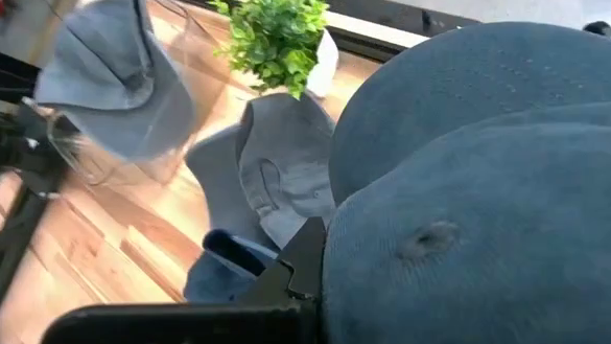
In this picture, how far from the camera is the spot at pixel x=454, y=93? 10.2 cm
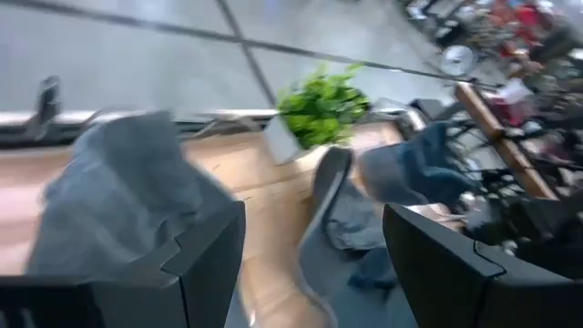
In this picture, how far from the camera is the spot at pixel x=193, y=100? 161.5 cm
